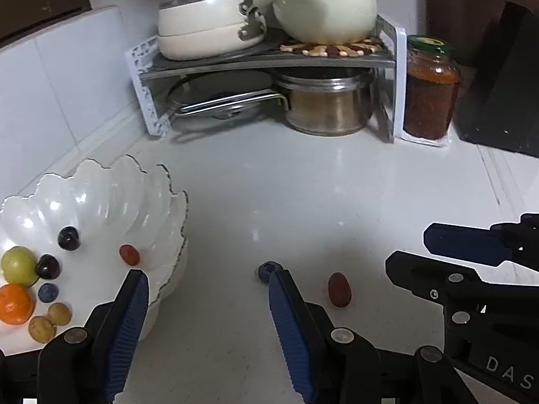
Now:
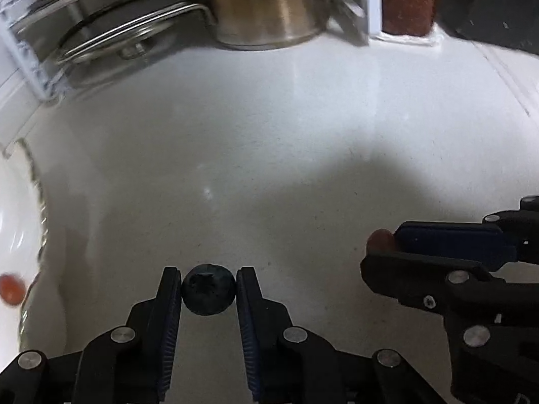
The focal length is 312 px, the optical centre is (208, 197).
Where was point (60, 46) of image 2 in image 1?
[168, 95]
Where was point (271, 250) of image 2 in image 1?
[298, 258]
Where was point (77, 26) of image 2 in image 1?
[181, 81]
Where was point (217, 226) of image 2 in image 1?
[270, 241]
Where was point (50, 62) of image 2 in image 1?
[160, 106]
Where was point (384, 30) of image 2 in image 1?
[407, 131]
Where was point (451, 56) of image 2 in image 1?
[454, 156]
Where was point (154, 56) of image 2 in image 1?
[238, 121]
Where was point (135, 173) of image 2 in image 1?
[223, 203]
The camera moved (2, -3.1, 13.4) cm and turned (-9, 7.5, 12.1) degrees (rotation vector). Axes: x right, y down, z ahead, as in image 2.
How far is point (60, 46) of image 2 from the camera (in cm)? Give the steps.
In image 1: (168, 95)
Lens distortion: too large to triangulate
Depth ~ 35.9 cm
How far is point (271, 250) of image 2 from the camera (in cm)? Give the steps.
In image 1: (298, 258)
Lens distortion: small
Corrected for the turn = (298, 258) rotated by (9, -7.5, -12.1) degrees = (260, 192)
Disparity in y = 192 - 250 = -58 px
Pixels from centre = 192 - 197 = -5 px
Depth = (focal length * move down - pixels from centre * move ahead) / disparity = (312 * (-3.1) - (-5) * 13.4) / (-58) = (-967.2 - (-67)) / (-58) = -900.2 / (-58) = 15.5 cm
